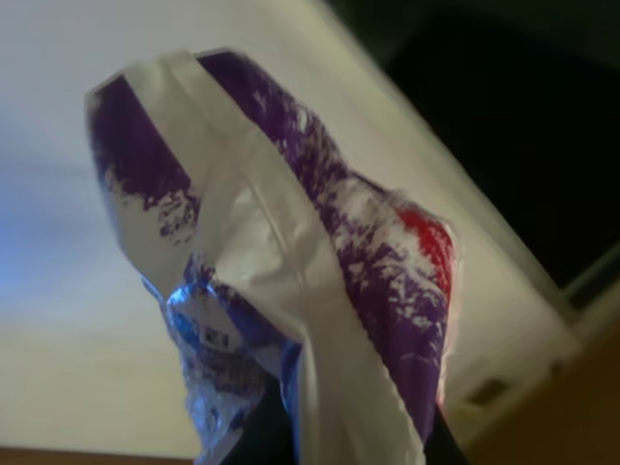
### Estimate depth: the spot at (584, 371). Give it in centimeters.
63.1 centimeters

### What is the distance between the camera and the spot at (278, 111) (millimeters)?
103 millimeters

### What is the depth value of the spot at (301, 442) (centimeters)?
6.7 centimeters

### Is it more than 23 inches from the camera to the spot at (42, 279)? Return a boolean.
false

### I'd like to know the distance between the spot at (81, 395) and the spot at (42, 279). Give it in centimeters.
11.6 centimeters

